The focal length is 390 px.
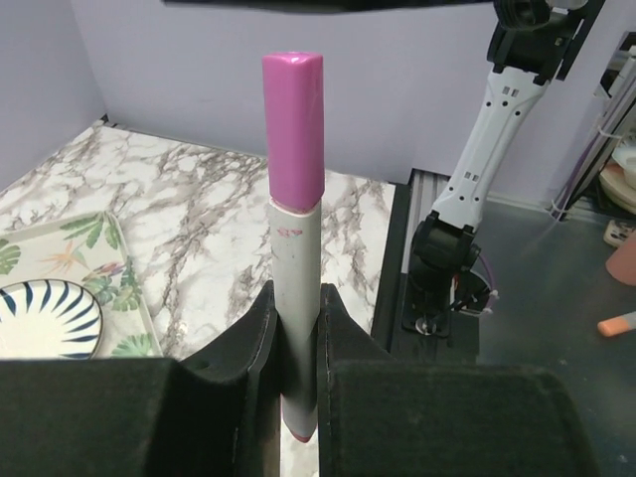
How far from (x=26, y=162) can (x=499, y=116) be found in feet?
2.76

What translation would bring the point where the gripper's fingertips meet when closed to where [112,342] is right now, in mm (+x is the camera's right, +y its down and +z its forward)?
(-270, 113, 364)

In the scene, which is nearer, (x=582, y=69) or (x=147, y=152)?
(x=582, y=69)

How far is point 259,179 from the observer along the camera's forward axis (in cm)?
79.5

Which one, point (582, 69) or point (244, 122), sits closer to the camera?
point (582, 69)

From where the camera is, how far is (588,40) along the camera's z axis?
602 millimetres

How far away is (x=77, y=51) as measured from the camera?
2.650 feet

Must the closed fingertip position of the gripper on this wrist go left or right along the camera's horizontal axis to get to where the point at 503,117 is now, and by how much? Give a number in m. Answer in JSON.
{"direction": "right", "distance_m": 0.217}

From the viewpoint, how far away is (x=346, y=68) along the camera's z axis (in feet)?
2.38

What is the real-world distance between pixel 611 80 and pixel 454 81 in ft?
0.87

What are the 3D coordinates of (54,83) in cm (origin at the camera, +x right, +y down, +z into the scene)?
(-53.6, -32.0, 77.3)

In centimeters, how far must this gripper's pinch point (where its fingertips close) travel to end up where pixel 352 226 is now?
57.5

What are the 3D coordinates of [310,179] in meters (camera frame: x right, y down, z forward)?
(-0.002, -0.014, 0.085)

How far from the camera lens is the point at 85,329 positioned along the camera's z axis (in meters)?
0.51

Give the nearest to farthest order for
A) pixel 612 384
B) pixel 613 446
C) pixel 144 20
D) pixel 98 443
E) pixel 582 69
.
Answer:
pixel 98 443, pixel 613 446, pixel 612 384, pixel 582 69, pixel 144 20

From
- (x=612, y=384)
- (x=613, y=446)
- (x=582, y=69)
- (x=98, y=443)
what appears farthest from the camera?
(x=582, y=69)

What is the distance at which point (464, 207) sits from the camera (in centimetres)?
49.9

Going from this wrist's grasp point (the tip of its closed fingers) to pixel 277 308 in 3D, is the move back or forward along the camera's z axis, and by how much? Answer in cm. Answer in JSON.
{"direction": "back", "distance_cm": 3.7}

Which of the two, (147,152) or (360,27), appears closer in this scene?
(360,27)

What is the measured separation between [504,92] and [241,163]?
542 mm

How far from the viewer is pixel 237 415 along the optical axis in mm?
60

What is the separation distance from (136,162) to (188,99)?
0.602 feet

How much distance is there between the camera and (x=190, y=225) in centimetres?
68.7

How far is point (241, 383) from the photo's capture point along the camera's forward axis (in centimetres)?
6.3

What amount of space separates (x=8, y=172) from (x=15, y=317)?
0.35 m

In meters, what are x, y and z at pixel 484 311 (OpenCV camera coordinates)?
(0.255, 0.106, 0.603)

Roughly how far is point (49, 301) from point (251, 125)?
52.5cm
